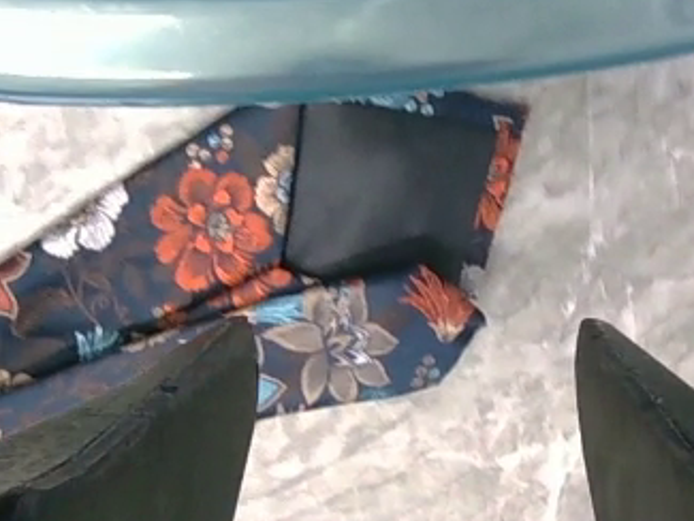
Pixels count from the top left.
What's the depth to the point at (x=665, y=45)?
approximately 19.9 centimeters

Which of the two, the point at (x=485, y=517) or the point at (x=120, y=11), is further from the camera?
the point at (x=485, y=517)

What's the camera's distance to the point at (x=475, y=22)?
approximately 19.9 centimeters

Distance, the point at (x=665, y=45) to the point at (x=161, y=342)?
approximately 15.1 centimeters

